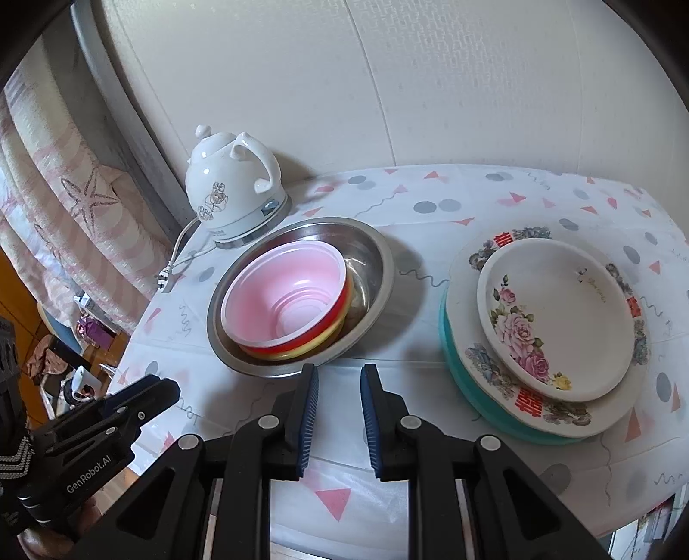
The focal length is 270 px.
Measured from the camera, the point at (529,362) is 15 centimeters away.
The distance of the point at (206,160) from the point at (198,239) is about 19 centimeters.
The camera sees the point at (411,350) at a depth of 21 centimeters.
